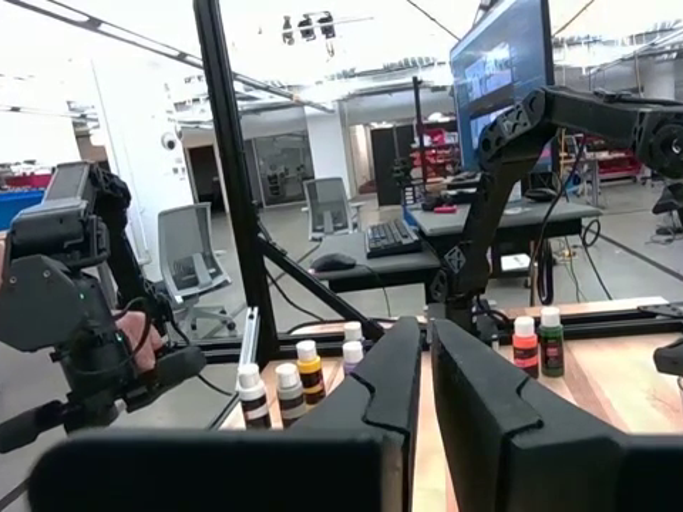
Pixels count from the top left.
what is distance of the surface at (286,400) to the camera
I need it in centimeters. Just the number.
61.2

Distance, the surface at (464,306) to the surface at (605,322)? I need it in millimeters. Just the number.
264

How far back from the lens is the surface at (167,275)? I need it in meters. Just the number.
3.343

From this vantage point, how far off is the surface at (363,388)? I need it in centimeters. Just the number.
7.1

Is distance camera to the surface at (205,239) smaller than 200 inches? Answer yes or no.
Yes.

